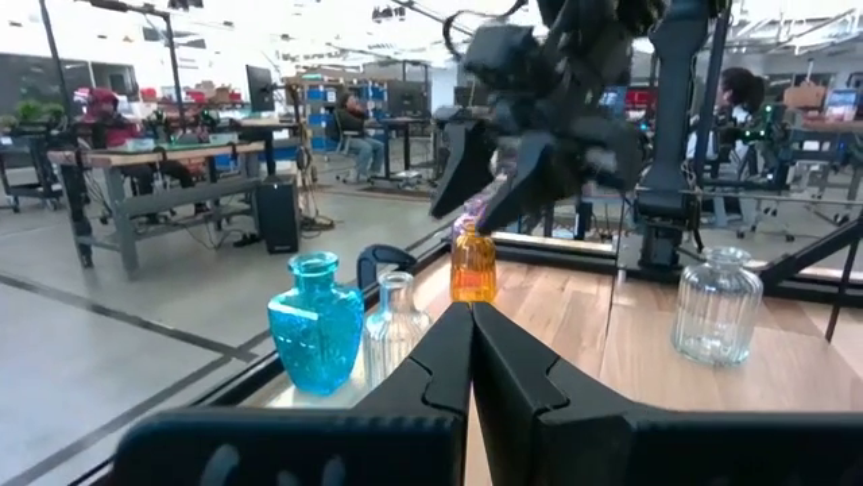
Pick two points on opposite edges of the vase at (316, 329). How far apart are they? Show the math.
Actual span ≈ 13.2 cm
Edge pixels: (316, 253), (316, 393)
Span in the image = 393 − 253 = 140 px
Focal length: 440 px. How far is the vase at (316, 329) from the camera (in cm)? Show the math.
Distance from the camera = focal length × actual span / span in the image = 440 × 13.2 / 140 = 41.5 cm
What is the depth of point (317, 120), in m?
5.80
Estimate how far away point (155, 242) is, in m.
4.06
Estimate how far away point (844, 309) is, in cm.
59.4
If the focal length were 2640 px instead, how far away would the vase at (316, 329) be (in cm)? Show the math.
Distance from the camera = focal length × actual span / span in the image = 2640 × 13.2 / 140 = 248.9 cm
